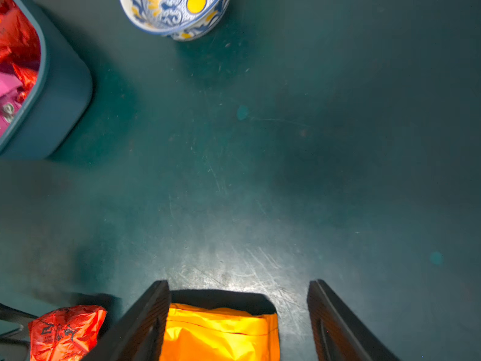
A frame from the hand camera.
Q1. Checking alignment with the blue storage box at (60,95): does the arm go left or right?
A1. left

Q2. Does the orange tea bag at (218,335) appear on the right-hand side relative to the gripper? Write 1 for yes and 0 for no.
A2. 0

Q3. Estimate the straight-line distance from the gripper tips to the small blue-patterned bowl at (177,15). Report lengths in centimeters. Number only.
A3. 26.7

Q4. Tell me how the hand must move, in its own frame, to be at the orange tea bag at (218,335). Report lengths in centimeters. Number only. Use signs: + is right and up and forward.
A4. -1.3, -11.6, 4.8

